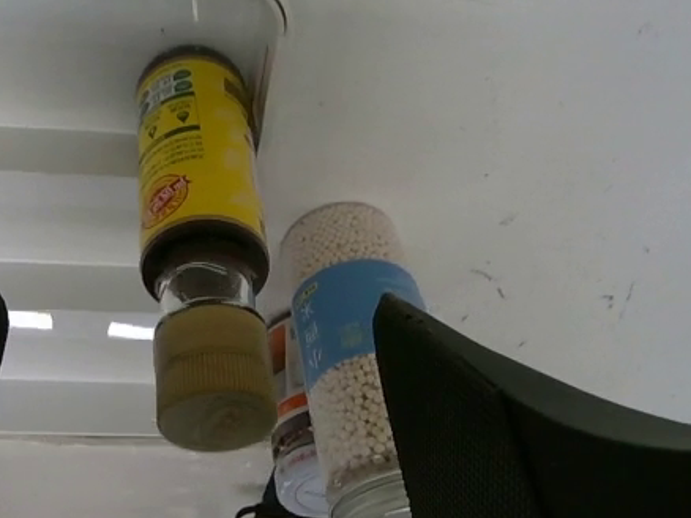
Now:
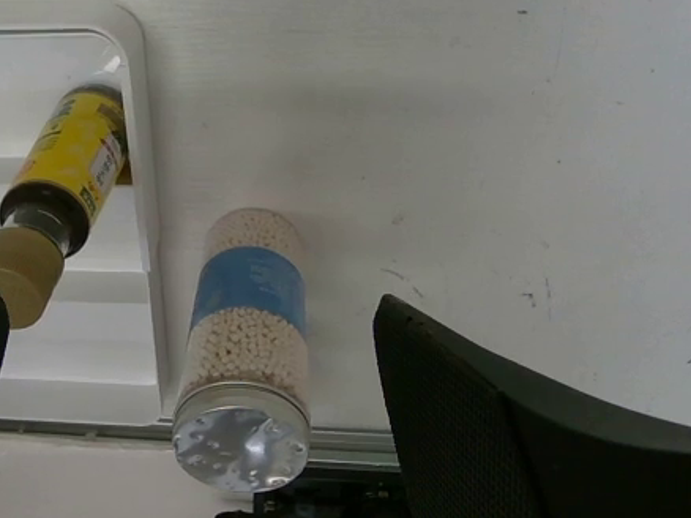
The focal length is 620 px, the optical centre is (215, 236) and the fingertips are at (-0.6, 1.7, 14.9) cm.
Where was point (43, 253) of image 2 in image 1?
[254, 341]
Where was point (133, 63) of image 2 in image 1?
[282, 29]
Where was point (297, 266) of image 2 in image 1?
[412, 280]
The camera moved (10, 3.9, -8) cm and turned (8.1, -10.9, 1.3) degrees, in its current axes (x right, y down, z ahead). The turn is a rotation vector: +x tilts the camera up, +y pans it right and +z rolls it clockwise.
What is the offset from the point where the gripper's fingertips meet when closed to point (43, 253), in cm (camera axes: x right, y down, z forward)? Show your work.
Match in image 1: (254, 341)
Lens distortion: small
Without the rotation = (254, 341) rotated by (-8.1, 10.9, -1.3) degrees = (383, 437)
Disparity in x = 383 − 43 = 340 px
Pixels from centre = 383 − 215 = 168 px
Depth = (focal length × move right − pixels from centre × move ahead) / disparity = (620 × 10 − 168 × (-8)) / 340 = (6200 − (-1344)) / 340 = 7544 / 340 = 22.2 cm
Right of the camera = (x − centre x) × depth / focal length = (43 − 215) × 22.2 / 620 = -6.2 cm
Down from the camera = (y − centre y) × depth / focal length = (253 − 236) × 22.2 / 620 = 0.6 cm
From the fingertips = (right, down, depth) − fingertips = (-6.2, 0.6, 22.2) − (-0.6, 1.7, 14.9) = (-5.6, -1.1, 7.3) cm
Would the fingertips close on that exact spot? no
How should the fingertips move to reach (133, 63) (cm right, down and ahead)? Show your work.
Match in image 1: (282, 29)
Lens distortion: small
Without the rotation = (282, 29) rotated by (-8.1, 10.9, -1.3) degrees = (397, 114)
Disparity in x = 397 − 133 = 264 px
Pixels from centre = 397 − 215 = 182 px
Depth = (focal length × move right − pixels from centre × move ahead) / disparity = (620 × 10 − 182 × (-8)) / 264 = (6200 − (-1456)) / 264 = 7656 / 264 = 29.0 cm
Right of the camera = (x − centre x) × depth / focal length = (133 − 215) × 29.0 / 620 = -3.8 cm
Down from the camera = (y − centre y) × depth / focal length = (63 − 236) × 29.0 / 620 = -8.1 cm
From the fingertips = (right, down, depth) − fingertips = (-3.8, -8.1, 29.0) − (-0.6, 1.7, 14.9) = (-3.2, -9.8, 14.1) cm
Would the fingertips close on that exact spot? no
